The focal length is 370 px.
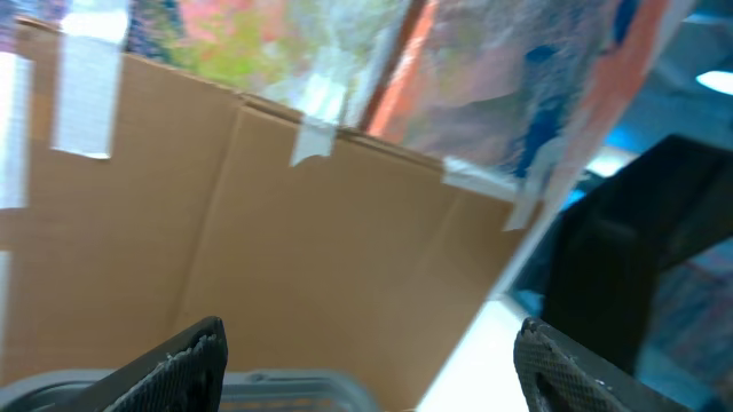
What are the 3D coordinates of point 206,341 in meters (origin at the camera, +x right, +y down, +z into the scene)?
(-0.037, 0.031, 0.085)

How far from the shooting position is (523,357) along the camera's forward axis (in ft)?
0.304

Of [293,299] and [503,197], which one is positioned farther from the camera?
[503,197]

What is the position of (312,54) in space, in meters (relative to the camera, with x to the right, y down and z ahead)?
(-0.072, -0.190, 0.464)

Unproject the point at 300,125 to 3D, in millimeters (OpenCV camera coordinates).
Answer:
(-91, -108, 493)

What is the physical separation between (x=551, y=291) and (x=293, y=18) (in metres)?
0.700

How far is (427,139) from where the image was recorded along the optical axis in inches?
22.89

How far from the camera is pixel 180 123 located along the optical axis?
0.438 meters

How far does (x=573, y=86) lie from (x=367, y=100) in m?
0.377

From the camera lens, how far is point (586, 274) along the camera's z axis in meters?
0.810

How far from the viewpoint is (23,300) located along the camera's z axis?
1.532 ft

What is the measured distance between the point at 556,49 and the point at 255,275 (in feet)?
1.944

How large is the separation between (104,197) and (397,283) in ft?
1.569

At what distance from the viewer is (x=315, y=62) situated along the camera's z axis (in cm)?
47.0

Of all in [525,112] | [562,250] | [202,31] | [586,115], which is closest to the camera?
[202,31]

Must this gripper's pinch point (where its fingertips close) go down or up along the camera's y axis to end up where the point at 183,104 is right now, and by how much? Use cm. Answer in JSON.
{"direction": "up", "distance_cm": 15.2}

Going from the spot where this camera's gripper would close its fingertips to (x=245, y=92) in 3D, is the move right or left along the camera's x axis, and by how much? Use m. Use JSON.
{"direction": "left", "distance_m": 0.150}

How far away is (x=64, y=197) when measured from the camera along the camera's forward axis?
1.407 ft

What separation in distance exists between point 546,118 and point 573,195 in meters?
0.217

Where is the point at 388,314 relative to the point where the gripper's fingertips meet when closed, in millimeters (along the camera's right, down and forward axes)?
(39, 179, 638)

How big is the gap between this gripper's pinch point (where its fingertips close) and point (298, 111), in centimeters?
43.2

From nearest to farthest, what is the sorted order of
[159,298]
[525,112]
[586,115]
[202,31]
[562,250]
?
1. [202,31]
2. [159,298]
3. [525,112]
4. [586,115]
5. [562,250]

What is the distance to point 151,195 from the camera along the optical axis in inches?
18.27

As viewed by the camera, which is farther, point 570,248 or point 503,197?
point 570,248

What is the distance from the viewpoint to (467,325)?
84.6cm

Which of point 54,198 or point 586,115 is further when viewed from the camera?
point 586,115

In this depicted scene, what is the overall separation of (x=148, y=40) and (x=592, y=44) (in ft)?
2.128
